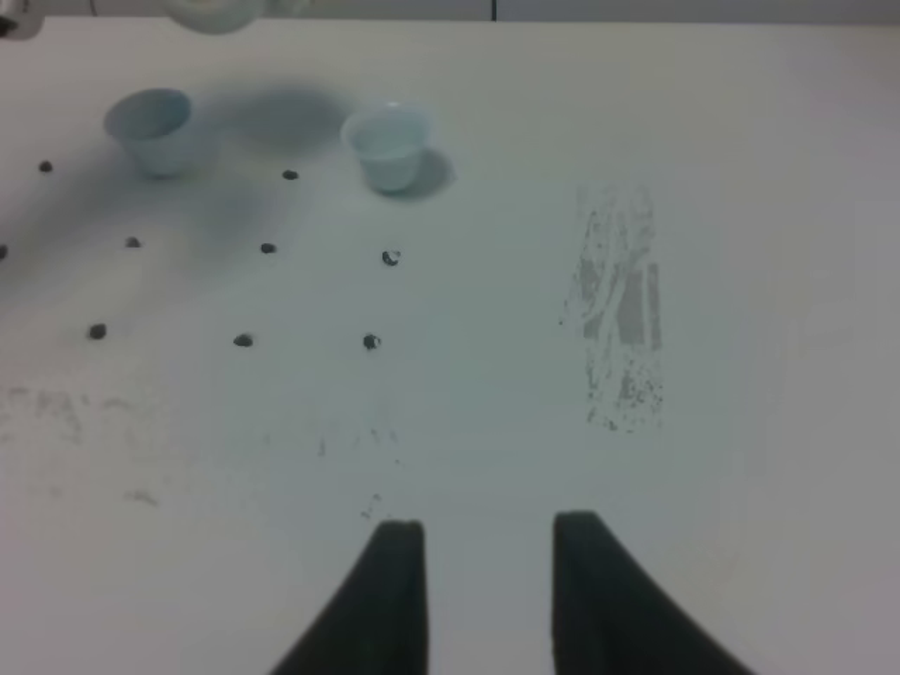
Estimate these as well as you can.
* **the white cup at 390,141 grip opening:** 54 mm
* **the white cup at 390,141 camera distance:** 556 mm
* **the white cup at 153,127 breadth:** 47 mm
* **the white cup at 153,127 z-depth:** 575 mm
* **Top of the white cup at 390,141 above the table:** 43 mm
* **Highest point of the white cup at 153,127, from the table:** 46 mm
